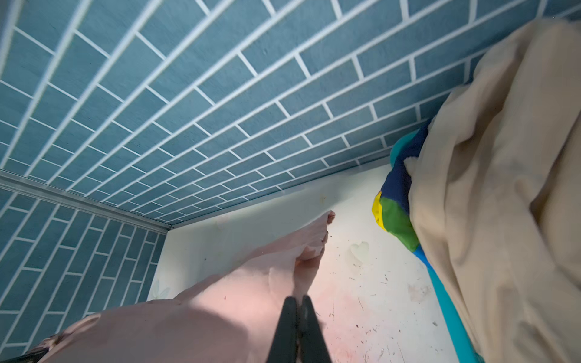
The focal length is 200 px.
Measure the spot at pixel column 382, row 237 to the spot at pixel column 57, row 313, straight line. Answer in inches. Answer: 33.3 inches.
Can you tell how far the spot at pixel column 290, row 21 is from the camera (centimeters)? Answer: 23.3 centimeters.
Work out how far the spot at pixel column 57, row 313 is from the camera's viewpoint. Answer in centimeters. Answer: 54.8 centimeters.
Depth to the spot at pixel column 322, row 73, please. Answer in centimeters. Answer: 28.6 centimeters.
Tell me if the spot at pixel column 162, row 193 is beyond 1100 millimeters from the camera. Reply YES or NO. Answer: NO.
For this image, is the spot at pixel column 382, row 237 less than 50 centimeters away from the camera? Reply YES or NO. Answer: YES.
